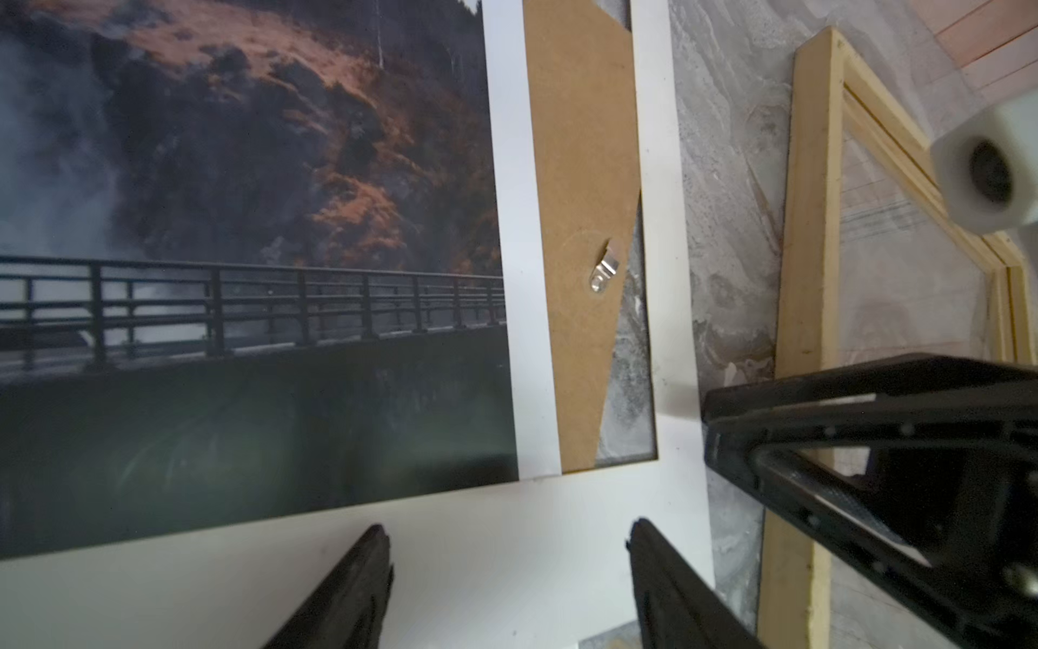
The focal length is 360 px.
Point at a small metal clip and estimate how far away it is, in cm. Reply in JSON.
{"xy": [603, 273], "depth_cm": 14.6}
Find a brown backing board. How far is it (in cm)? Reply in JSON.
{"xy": [578, 44], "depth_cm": 15.3}
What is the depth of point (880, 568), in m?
0.098
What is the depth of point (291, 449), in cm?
9.3
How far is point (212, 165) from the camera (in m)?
0.093
